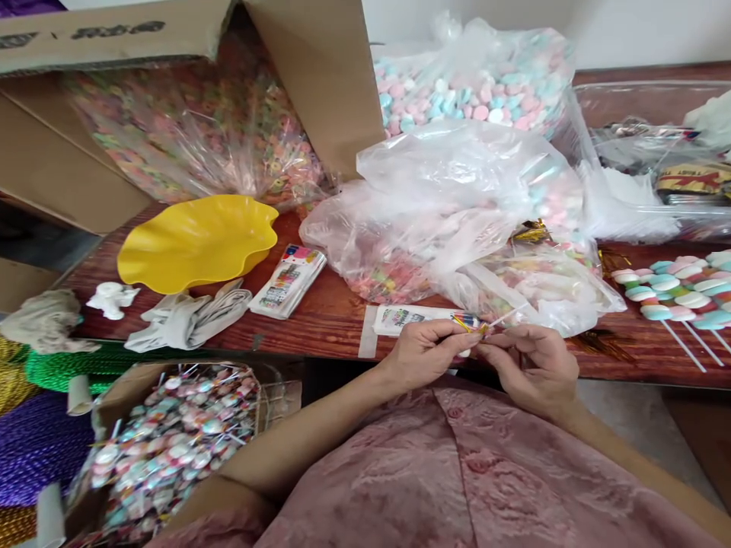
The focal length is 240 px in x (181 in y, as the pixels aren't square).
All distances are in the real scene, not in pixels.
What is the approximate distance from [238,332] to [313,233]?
24.5 cm

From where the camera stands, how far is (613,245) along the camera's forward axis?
0.367 metres

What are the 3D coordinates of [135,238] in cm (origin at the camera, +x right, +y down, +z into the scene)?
(-40.4, -8.4, 47.9)

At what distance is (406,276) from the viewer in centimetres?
38.4

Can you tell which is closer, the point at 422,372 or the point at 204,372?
the point at 422,372

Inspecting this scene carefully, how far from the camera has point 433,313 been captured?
352 mm

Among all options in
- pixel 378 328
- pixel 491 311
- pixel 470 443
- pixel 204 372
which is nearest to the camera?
pixel 470 443

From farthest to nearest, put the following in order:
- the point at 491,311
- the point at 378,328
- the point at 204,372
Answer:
the point at 204,372 → the point at 378,328 → the point at 491,311

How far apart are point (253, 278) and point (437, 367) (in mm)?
385

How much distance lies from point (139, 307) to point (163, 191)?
30.8 cm

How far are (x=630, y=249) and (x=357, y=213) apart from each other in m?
0.466

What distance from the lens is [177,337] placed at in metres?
0.384

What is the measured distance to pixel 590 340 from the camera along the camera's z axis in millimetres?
291

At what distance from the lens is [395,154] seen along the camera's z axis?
0.322 meters

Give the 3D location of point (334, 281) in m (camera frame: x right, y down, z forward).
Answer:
(-0.052, 0.017, 0.423)

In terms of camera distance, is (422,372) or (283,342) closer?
(422,372)

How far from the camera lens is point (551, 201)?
354 millimetres

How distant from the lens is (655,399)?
0.695 metres

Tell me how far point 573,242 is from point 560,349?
0.869 ft

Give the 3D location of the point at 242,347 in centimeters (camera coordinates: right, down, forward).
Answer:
(-18.8, 15.0, 39.4)

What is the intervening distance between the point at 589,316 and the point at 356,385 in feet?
0.966

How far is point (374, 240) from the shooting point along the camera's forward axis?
1.115ft

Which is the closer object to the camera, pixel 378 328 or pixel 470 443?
pixel 470 443
